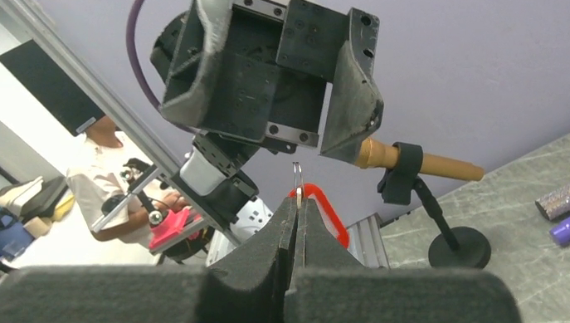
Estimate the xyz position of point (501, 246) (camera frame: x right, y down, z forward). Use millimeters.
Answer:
(378, 148, 596)

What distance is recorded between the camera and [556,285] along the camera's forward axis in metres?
0.49

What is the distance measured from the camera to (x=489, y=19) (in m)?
0.63

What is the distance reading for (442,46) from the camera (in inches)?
25.97

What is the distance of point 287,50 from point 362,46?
0.05 metres

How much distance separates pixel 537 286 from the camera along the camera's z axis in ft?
1.67

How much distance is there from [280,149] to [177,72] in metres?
0.08

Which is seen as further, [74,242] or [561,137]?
[74,242]

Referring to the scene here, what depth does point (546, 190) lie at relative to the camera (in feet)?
2.05

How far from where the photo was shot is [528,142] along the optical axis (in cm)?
74.2

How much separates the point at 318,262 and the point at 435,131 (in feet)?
2.41

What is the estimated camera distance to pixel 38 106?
120.34 inches

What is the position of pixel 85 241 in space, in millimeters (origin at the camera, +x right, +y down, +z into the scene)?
(-1489, 599, 2816)

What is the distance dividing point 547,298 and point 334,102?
0.50 meters

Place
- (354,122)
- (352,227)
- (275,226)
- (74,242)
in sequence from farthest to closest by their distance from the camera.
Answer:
(74,242) → (352,227) → (354,122) → (275,226)

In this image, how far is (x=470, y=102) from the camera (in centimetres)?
70.8

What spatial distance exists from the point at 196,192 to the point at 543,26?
693 millimetres

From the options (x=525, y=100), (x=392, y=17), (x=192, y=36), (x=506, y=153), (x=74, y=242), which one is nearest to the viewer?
(x=192, y=36)

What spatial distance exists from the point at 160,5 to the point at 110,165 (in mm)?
1031

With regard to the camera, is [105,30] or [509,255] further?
[105,30]

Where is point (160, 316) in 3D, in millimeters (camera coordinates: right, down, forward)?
(-11, 13, 32)

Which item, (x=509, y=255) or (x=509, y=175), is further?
(x=509, y=175)

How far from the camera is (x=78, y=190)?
1.49 metres
